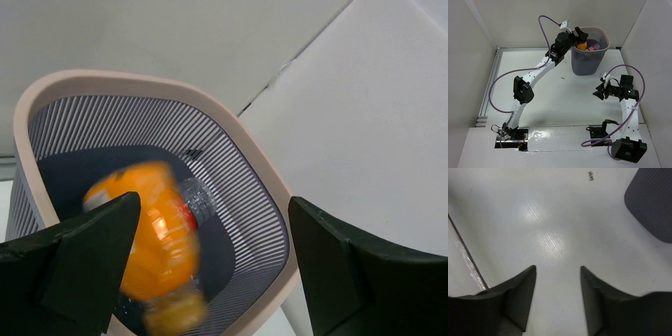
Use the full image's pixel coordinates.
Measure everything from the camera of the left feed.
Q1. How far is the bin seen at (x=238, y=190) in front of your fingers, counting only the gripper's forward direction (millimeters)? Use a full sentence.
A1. Counting only the direction the gripper points, the bin seen at (x=238, y=190) is ahead of the jaw tips by 127 mm.

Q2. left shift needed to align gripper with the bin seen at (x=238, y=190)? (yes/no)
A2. no

